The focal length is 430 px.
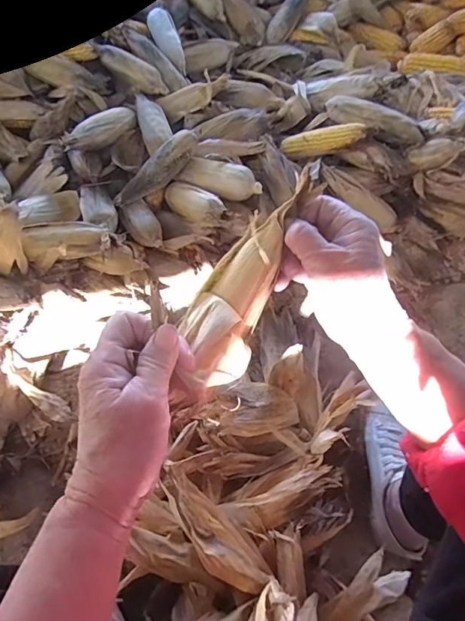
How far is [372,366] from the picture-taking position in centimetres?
31.5

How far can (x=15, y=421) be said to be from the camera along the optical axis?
70.8cm

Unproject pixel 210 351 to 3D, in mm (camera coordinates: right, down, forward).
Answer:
(-16, 29, 296)

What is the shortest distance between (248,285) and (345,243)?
7.5cm

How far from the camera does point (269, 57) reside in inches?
42.80

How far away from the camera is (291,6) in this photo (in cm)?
117.4

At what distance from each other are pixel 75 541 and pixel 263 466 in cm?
43.3

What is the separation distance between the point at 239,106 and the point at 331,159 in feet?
0.780

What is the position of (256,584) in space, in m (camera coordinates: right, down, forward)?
(0.028, 0.325, 0.501)

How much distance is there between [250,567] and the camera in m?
0.500

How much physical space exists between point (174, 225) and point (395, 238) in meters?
0.440

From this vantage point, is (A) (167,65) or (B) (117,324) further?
(A) (167,65)

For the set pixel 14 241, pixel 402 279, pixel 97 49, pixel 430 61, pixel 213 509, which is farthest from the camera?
pixel 430 61

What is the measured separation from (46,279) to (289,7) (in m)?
1.003

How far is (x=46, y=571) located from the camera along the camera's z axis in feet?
0.708

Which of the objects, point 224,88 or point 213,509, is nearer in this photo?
point 213,509

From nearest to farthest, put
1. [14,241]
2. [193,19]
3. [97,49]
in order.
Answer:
1. [14,241]
2. [97,49]
3. [193,19]

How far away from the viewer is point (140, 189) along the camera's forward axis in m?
0.811

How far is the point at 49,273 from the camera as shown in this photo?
0.741 meters

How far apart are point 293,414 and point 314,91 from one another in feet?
2.287

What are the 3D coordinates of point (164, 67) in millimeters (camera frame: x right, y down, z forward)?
(-155, -552, 973)

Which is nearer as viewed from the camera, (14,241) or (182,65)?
(14,241)

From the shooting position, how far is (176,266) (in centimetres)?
84.7
